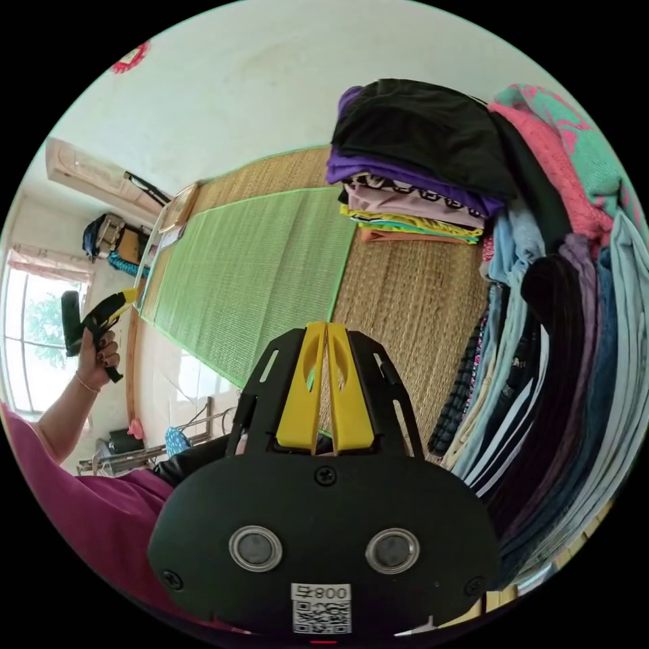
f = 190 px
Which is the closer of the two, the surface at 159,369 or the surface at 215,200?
surface at 215,200

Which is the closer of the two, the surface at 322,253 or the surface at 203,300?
surface at 322,253

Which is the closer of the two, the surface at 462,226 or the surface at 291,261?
surface at 462,226

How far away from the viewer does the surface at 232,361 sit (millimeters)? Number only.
694

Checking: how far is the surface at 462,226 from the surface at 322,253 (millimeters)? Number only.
429

